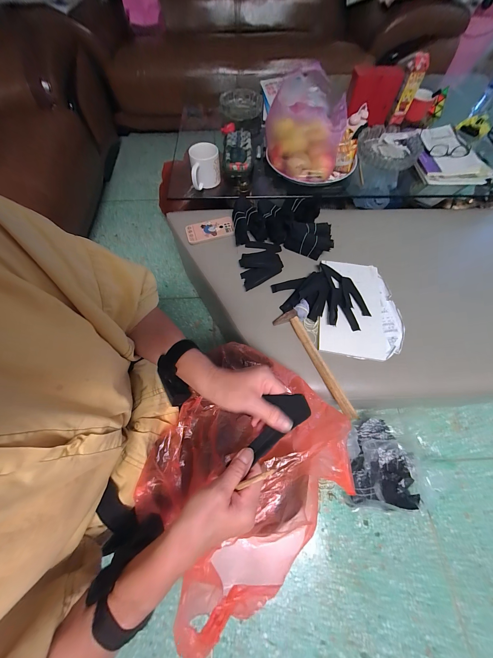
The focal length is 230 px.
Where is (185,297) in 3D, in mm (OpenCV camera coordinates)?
(-283, -148, 1077)

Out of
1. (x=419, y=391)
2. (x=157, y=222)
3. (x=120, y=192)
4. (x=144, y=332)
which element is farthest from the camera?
(x=120, y=192)

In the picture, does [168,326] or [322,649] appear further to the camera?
[322,649]

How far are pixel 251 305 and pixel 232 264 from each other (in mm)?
138

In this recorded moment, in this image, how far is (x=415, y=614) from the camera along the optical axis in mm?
668

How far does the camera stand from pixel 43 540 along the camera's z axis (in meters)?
0.200

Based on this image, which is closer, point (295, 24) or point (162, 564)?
point (162, 564)

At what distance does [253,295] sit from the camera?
0.666 meters

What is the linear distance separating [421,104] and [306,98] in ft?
1.600

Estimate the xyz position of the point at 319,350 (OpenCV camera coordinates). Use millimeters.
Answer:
(183, 53, 583)

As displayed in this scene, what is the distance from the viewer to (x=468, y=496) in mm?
772

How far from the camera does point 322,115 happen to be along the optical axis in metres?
0.682

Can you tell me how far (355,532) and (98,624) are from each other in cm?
80.2

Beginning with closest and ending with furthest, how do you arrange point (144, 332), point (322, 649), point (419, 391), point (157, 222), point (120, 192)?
point (144, 332)
point (419, 391)
point (322, 649)
point (157, 222)
point (120, 192)

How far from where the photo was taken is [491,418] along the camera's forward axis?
0.881 metres

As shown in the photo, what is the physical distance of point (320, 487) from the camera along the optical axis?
30.72 inches

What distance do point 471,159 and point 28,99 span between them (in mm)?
1849

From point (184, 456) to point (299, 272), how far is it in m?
0.543

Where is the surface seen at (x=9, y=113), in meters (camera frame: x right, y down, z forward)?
(-1.073, -0.977, 1.048)

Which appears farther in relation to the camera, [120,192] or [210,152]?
[120,192]

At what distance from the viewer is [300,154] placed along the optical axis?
72.6cm

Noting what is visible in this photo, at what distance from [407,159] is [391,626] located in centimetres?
143.0

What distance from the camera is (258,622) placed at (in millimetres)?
665
